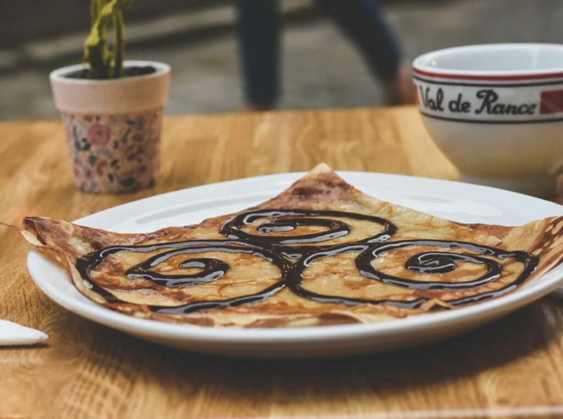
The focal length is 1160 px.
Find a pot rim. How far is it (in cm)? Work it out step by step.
Location: (126, 63)
Edges: (49, 77), (169, 69)
Apparent size = √((169 − 49)² + (77 − 69)²) = 120 px
Physical size ≈ 7.9 cm
Distance = focal length × physical size ÷ apparent size = 1160 × 7.9 ÷ 120 = 76.4 cm
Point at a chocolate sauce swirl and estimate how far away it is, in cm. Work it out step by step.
Location: (305, 256)
Edges: (79, 259), (535, 263)
Apparent size = √((535 − 79)² + (263 − 259)²) = 456 px
Physical size ≈ 22.0 cm
Distance = focal length × physical size ÷ apparent size = 1160 × 22.0 ÷ 456 = 56.0 cm
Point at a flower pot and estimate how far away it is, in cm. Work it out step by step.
Location: (112, 125)
Edges: (116, 191), (125, 62)
Apparent size = √((125 − 116)² + (191 − 62)²) = 129 px
Physical size ≈ 8.2 cm
Distance = focal length × physical size ÷ apparent size = 1160 × 8.2 ÷ 129 = 73.7 cm
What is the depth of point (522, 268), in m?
0.537
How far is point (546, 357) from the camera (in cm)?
49.7
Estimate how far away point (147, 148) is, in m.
0.744
